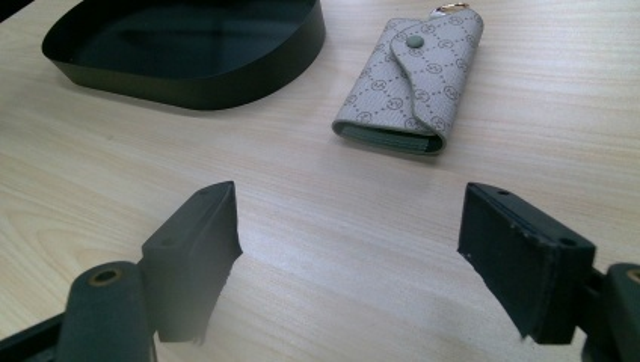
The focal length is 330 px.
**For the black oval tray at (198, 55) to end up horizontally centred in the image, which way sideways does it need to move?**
Right

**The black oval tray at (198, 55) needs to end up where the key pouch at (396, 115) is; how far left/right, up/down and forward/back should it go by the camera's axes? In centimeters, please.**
Right 14.9 centimetres; down 7.7 centimetres; back 11.6 centimetres

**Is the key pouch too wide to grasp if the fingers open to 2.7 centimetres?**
Yep

